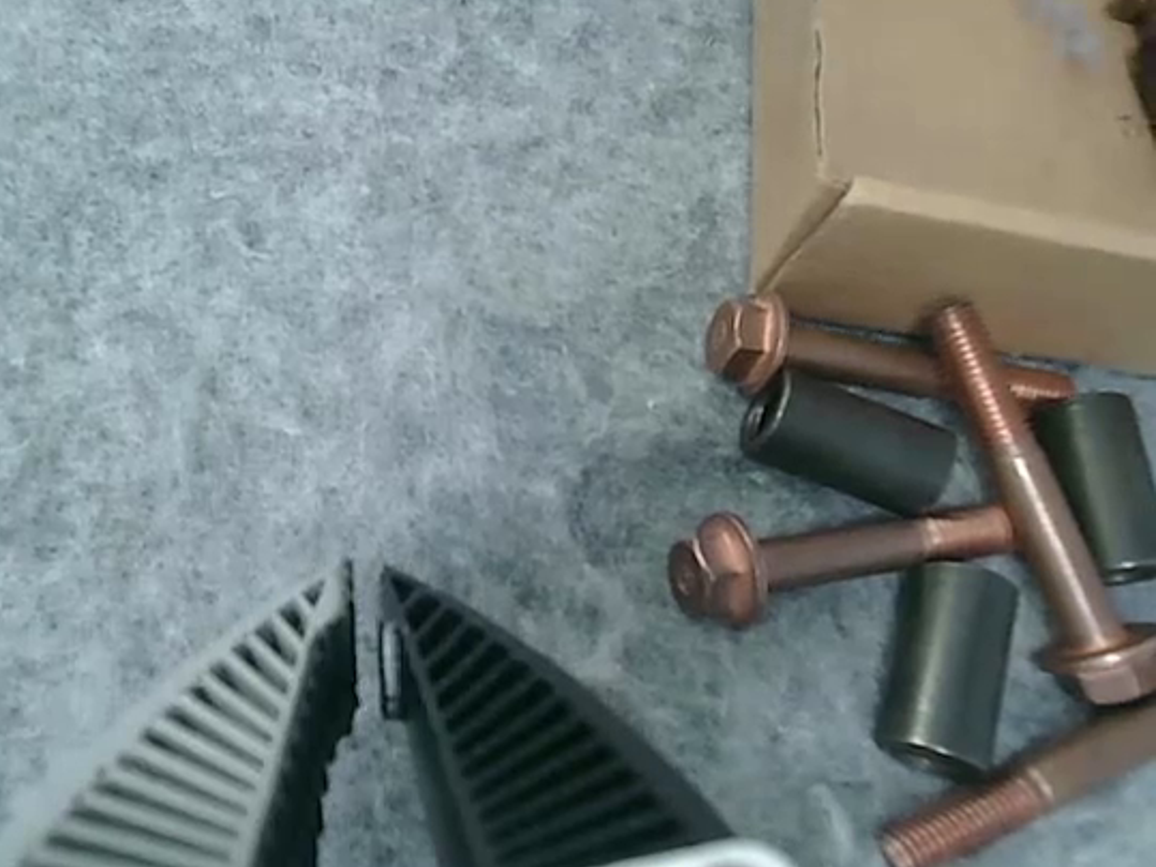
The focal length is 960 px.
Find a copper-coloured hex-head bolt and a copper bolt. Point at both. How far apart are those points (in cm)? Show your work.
Copper-coloured hex-head bolt: pixel (1105, 655), depth ≈ 15.5 cm
Copper bolt: pixel (1116, 745), depth ≈ 15.4 cm
Gap in the image plane ≈ 1.4 cm
Depth gap = 15.5 − 15.4 = 0.1 cm
Straight-line distance = √(gap in the image plane² + depth gap²) = √(1.4² + 0.1²) = 1.4 cm
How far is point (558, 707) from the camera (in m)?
0.10
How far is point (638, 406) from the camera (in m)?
0.18
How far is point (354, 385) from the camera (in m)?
0.18
